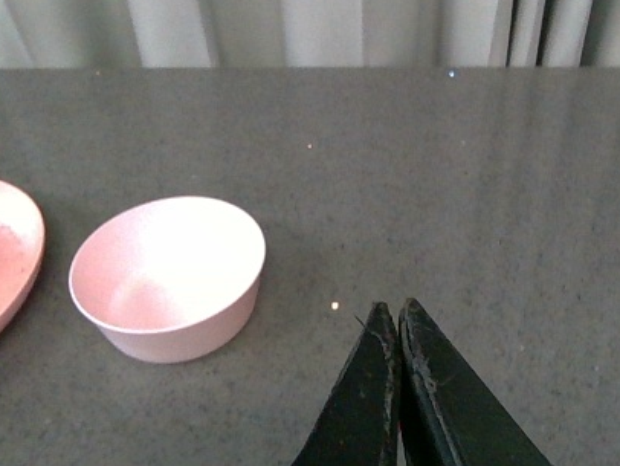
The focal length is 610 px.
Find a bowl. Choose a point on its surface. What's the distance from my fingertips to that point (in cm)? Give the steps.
Where the fingertips would meet: at (394, 318), depth ≈ 10.0 cm
Bowl: at (165, 277), depth ≈ 42.4 cm
Forward = object depth − fingertip depth = 42.4 − 10.0 = 32.4 cm
Right of the fingertips ≈ -13.5 cm
Down from the fingertips ≈ 4.4 cm
Total distance = √(forward² + right² + down²) = √(32.4² + (-13.5)² + 4.4²) = 35.4 cm
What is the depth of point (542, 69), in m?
0.718
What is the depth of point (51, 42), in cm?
71.3
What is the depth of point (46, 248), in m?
0.456
